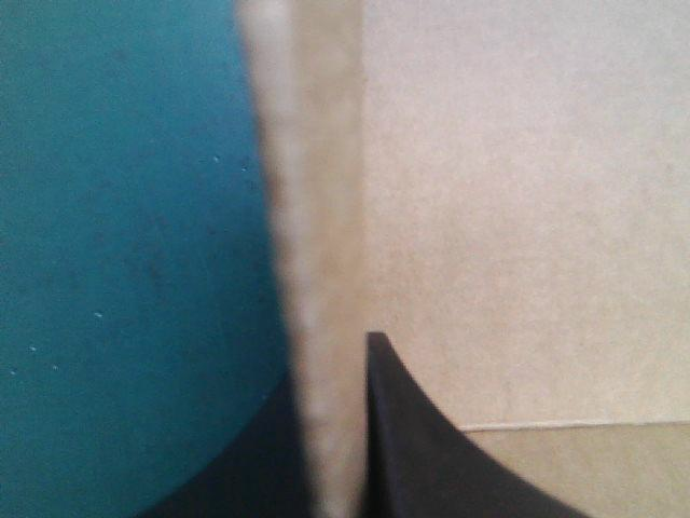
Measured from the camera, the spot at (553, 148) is 18.1 cm away.
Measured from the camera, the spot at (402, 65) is 17.7 cm away.
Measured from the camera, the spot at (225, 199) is 18.9 cm away.
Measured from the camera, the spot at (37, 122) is 18.6 cm away.
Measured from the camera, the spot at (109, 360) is 20.3 cm away.
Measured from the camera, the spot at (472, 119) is 18.0 cm away.
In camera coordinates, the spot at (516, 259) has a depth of 18.8 cm.
